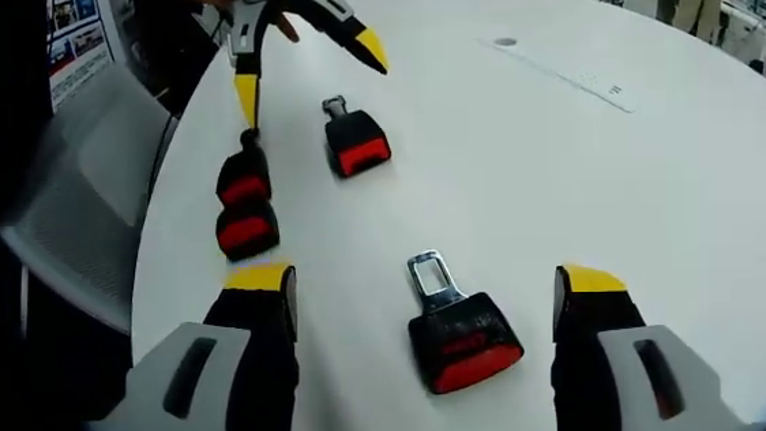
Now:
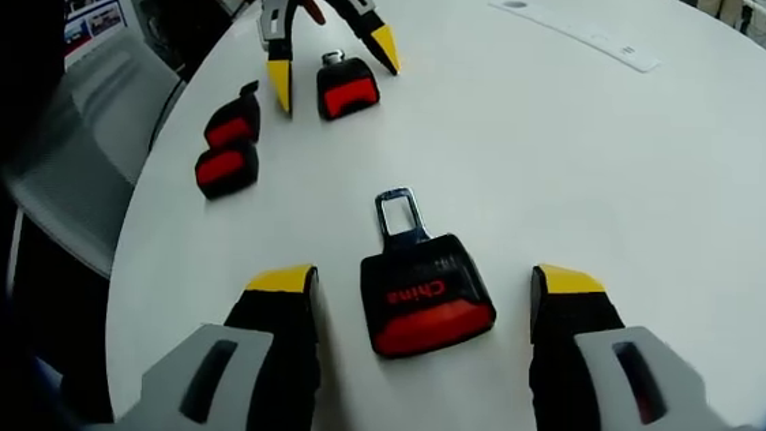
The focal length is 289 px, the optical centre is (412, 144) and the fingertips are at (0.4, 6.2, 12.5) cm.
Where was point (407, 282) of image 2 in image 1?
[452, 336]
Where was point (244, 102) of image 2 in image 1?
[250, 154]
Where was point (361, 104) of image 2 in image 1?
[374, 161]
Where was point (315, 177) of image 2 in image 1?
[340, 240]
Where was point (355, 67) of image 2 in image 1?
[362, 122]
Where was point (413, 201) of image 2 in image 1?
[442, 262]
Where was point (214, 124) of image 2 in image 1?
[226, 181]
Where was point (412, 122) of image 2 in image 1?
[424, 179]
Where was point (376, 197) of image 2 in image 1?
[408, 260]
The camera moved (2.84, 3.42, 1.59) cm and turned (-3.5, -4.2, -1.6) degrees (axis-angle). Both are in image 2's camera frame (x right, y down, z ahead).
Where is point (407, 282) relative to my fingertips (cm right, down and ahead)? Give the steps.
In image 1: (452, 336)
Lens distortion: too large to triangulate
Estimated depth ≈ 10.5 cm
Right of the camera ≈ -0.2 cm
Down from the camera ≈ 5.4 cm
Offset = (right, down, depth) − fingertips = (-0.2, 5.4, 10.5) − (0.4, 6.2, 12.5) = (-0.6, -0.8, -2.0) cm
Is that point where the fingertips would close? yes
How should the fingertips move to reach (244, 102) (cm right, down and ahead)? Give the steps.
In image 1: (250, 154)
Lens distortion: too large to triangulate
Estimated depth ≈ 25.1 cm
Right of the camera ≈ -16.7 cm
Down from the camera ≈ -4.1 cm
Offset = (right, down, depth) − fingertips = (-16.7, -4.1, 25.1) − (0.4, 6.2, 12.5) = (-17.1, -10.3, 12.6) cm
Is that point where the fingertips would close? no
